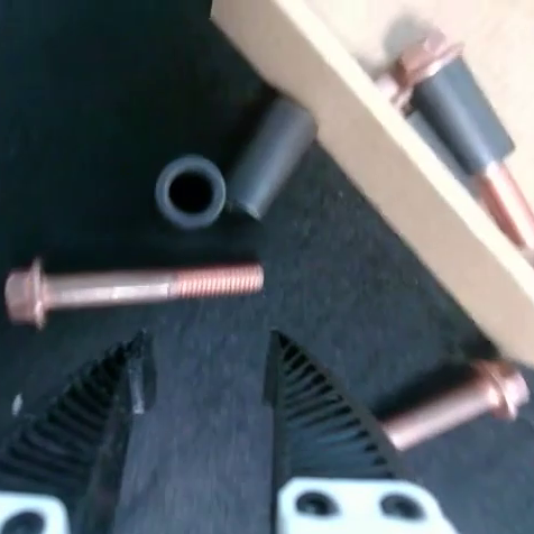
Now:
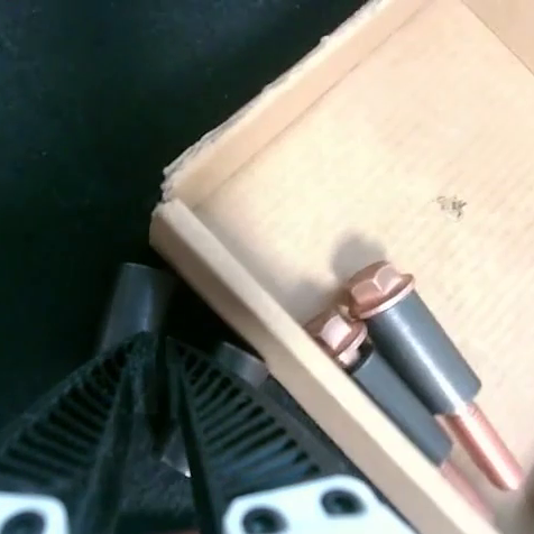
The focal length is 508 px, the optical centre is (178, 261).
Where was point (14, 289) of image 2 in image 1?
[85, 66]
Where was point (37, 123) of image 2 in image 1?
out of view
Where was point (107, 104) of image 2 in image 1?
out of view
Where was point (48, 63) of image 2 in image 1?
out of view
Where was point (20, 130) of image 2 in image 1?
out of view
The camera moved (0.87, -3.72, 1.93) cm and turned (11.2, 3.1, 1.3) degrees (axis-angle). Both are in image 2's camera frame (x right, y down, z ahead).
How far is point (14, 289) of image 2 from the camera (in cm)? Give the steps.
Match in image 1: (85, 66)
Lens distortion: small
With the camera's turn undone = (85, 66) rotated by (-11.2, -3.1, -1.3) degrees = (59, 174)
Parallax in y = 174 - 289 = -115 px
Pixels from centre = 174 - 261 = -87 px
Depth = (focal length * move down - pixels from centre * move ahead) / parallax = (508 * (-3.72) - (-87) * 1.93) / (-115) = (-1889.76 - (-167.91)) / (-115) = -1721.85 / (-115) = 15.0 cm
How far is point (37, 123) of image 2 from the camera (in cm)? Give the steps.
Match in image 1: out of view, so can't triangulate
Estimated depth: about 16.5 cm
